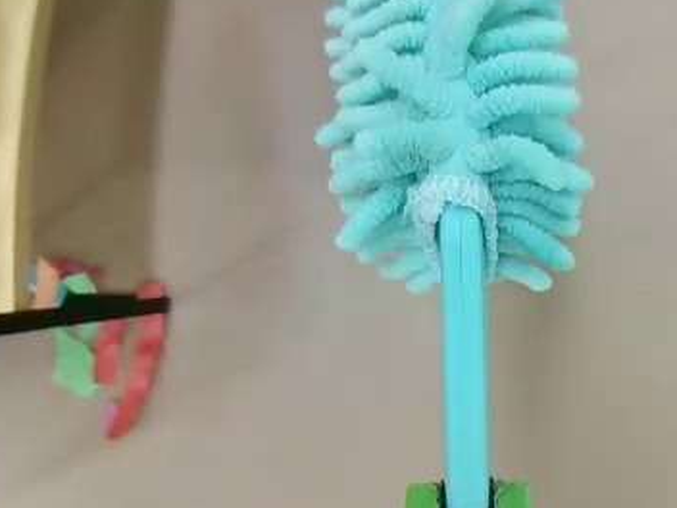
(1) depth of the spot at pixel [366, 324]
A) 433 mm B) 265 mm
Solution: A) 433 mm
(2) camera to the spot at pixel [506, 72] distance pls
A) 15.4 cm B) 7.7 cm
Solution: A) 15.4 cm
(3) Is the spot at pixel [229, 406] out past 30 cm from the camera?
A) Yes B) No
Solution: A) Yes
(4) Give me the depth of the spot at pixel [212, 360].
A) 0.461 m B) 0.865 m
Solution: A) 0.461 m
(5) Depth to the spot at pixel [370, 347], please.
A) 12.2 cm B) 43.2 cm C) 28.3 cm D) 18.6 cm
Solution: B) 43.2 cm
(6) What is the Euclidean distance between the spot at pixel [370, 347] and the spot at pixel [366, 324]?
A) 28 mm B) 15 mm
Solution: B) 15 mm
